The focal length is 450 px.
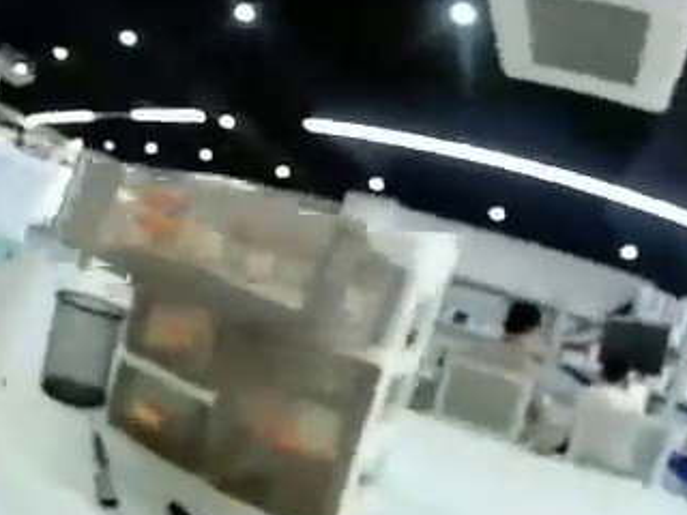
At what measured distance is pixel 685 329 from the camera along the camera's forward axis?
12.908 ft

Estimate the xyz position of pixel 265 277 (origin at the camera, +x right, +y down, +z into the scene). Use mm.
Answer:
(-36, 9, 208)

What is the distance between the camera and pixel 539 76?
87.58 inches

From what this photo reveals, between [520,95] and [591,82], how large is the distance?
79.3cm

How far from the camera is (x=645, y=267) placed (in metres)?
4.37

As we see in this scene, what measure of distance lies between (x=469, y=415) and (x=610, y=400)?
693mm

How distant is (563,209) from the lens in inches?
165.55

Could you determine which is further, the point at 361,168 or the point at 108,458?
the point at 361,168

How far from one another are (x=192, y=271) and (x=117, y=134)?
701.7 centimetres

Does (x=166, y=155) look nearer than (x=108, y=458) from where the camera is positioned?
No

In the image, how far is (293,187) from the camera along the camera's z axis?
228.65 inches

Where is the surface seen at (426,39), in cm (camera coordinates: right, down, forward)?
(44.8, -142.7, 269.1)

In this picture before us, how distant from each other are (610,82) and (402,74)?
1558mm

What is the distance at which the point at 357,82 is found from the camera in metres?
3.47

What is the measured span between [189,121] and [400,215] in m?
2.89

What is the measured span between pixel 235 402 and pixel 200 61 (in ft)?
13.81

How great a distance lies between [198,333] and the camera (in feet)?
1.10

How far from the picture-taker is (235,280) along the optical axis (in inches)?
8.41

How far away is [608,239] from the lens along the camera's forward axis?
4.33m

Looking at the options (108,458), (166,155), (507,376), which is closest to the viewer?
(108,458)

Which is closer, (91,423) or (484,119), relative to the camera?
(91,423)

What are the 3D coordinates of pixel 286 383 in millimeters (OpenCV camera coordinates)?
(-42, 85, 309)

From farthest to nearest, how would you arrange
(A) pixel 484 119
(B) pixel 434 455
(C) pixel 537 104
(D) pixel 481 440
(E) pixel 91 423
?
1. (A) pixel 484 119
2. (C) pixel 537 104
3. (D) pixel 481 440
4. (B) pixel 434 455
5. (E) pixel 91 423
